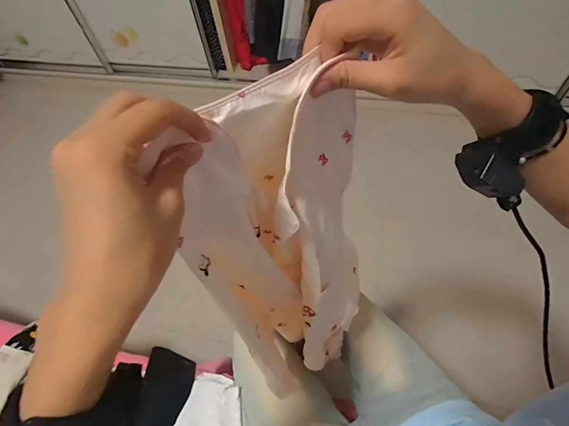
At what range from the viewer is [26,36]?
1898mm

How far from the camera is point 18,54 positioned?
2042 millimetres

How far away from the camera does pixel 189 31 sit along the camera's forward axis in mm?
1693

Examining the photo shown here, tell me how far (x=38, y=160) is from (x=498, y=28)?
7.971 feet

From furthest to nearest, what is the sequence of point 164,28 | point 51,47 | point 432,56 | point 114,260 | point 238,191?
point 51,47, point 164,28, point 238,191, point 432,56, point 114,260

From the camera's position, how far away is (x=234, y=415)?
562mm

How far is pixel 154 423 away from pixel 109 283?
10.4cm

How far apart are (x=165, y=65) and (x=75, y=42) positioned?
53.9 cm

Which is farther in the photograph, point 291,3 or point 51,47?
point 51,47

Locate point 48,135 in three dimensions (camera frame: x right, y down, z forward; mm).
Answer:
(-1270, -419, 1803)

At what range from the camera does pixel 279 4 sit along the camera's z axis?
5.044 ft

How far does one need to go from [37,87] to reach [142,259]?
2441 mm

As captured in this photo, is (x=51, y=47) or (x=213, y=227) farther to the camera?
(x=51, y=47)

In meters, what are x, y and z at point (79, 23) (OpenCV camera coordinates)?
(-1.112, -1.027, 1.813)

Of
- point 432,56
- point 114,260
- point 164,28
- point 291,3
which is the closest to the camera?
point 114,260

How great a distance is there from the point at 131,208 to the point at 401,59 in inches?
7.52

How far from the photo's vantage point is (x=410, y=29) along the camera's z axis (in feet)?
0.69

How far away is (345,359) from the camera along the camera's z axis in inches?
25.40

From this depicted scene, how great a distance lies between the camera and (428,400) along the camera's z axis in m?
0.51

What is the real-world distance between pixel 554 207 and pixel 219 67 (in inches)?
72.52

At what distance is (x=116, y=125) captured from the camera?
161mm

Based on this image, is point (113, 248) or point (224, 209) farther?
point (224, 209)

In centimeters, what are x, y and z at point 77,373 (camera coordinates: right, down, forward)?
(-9.8, 7.6, 15.8)
